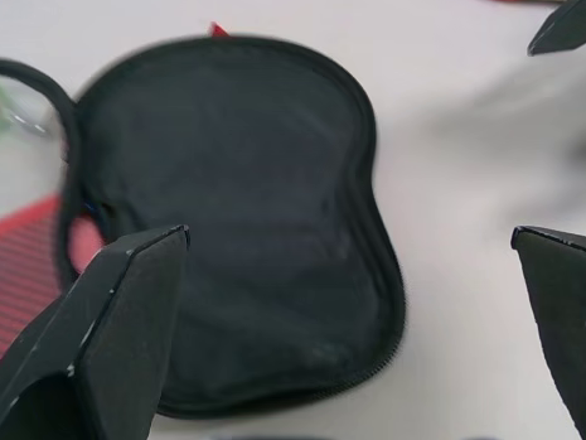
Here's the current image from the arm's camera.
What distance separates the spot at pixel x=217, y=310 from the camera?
20.8 centimeters
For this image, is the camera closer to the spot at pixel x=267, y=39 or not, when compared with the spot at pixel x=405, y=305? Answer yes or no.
no
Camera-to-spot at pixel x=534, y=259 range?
9.6 centimeters
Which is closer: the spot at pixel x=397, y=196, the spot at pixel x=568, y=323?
the spot at pixel x=568, y=323
